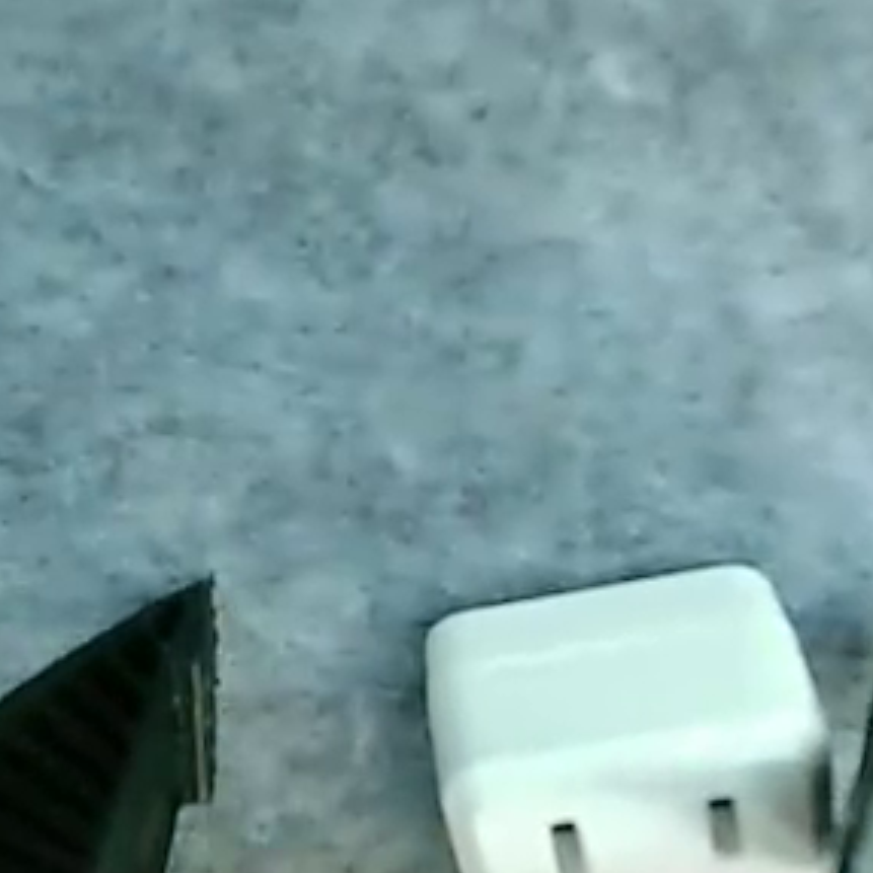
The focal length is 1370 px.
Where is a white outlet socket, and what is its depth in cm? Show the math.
Location: (634, 816)
Opposite edges: (459, 871), (830, 805)
Span in pixels = sqrt((830 - 459)^2 + (871 - 805)^2) = 377 px
Actual span: about 2.9 cm
Depth = focal length * actual span / span in pixels = 1370 * 2.9 / 377 = 10.5 cm
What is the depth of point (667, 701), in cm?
10.6
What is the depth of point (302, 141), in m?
0.099
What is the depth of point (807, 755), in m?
0.103
